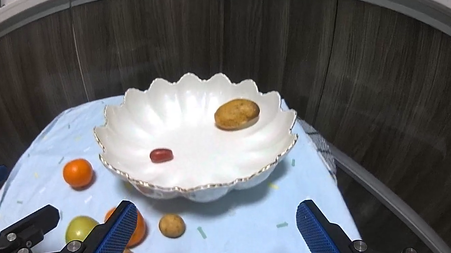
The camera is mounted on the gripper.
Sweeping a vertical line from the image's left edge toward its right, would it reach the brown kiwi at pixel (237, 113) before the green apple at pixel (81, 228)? no
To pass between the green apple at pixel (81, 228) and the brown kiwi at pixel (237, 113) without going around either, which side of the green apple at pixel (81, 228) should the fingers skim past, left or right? right
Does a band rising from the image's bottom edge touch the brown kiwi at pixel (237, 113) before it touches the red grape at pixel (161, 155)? no
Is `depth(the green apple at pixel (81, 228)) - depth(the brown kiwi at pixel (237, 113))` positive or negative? negative
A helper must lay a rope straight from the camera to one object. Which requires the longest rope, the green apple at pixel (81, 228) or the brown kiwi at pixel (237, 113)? the brown kiwi
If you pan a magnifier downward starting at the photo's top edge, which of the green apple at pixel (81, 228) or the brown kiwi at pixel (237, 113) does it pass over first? the brown kiwi
